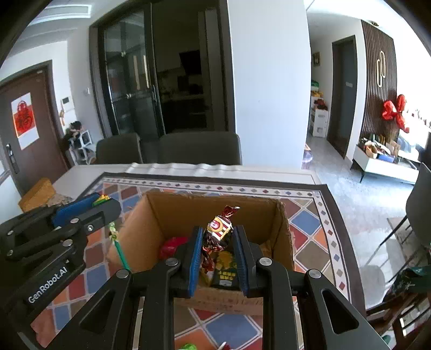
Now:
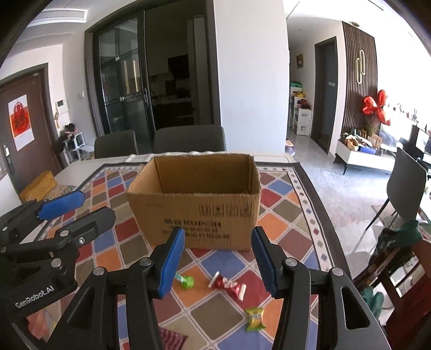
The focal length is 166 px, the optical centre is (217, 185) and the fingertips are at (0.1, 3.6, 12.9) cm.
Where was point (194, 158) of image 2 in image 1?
[200, 200]
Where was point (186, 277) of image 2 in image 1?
[187, 346]
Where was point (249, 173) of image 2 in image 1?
[276, 224]
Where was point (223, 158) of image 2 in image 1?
[243, 203]
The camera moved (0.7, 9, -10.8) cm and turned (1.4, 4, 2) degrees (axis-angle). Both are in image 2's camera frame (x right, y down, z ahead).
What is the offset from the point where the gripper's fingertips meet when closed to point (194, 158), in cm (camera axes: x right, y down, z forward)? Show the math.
Same point in image 1: (200, 200)
Lens distortion: small
Without the rotation = (200, 200) rotated by (-1.4, -4, -2) degrees = (189, 205)
Parallax in y = 205 - 158 = 47 px
Pixels from centre = 205 - 185 = 20 px
Depth = (focal length * move down - pixels from centre * move ahead) / parallax = (166 * 9 - 20 * (-10.8)) / 47 = (1494 - (-216)) / 47 = 1710 / 47 = 36.4 cm
Right of the camera ≈ -5.3 cm
Down from the camera ≈ -5.9 cm
Offset = (right, down, depth) - fingertips = (-5.3, -5.9, 36.4) - (0.1, 3.6, 12.9) = (-5.4, -9.5, 23.5) cm
If I closed now, would that point be between the fingertips? no
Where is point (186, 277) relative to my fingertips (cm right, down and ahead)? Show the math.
Same point in image 1: (187, 346)
Lens distortion: too large to triangulate
Estimated depth ≈ 25.8 cm
Right of the camera ≈ -5.7 cm
Down from the camera ≈ 16.4 cm
Offset = (right, down, depth) - fingertips = (-5.7, 16.4, 25.8) - (0.1, 3.6, 12.9) = (-5.8, 12.8, 12.9) cm
If I closed now, would that point be between the fingertips? no
